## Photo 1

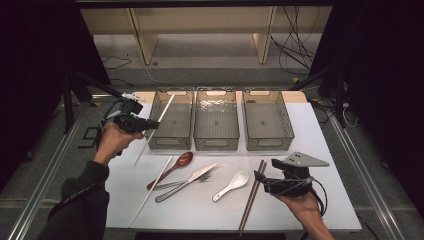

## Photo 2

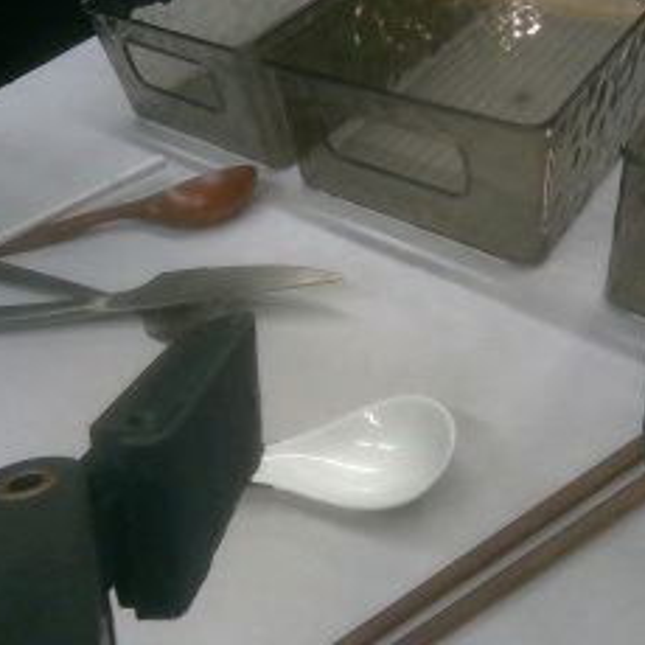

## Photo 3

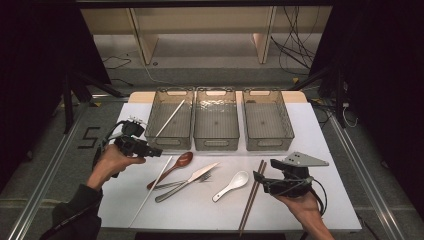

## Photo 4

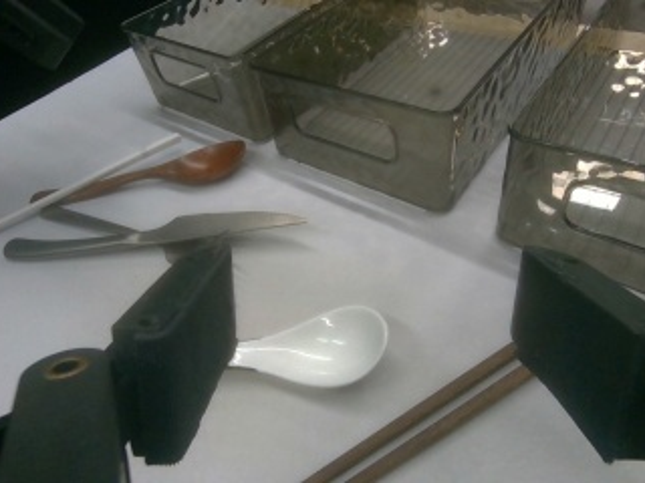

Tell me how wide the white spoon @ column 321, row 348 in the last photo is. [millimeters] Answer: around 36 mm
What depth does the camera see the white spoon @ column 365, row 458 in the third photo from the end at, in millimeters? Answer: around 233 mm
